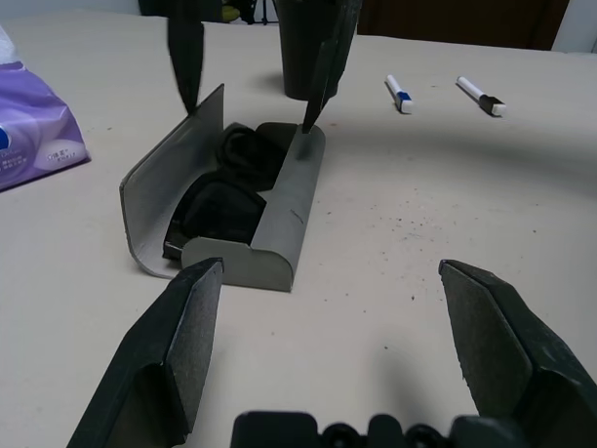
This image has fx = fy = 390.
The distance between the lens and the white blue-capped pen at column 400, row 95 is 387 mm.
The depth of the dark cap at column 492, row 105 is 369 mm.
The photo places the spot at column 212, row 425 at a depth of 135 mm.
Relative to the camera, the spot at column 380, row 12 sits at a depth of 1900 mm.
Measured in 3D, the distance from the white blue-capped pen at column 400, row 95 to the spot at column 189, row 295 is 353 mm.
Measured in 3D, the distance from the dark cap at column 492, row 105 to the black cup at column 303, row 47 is 192 mm.
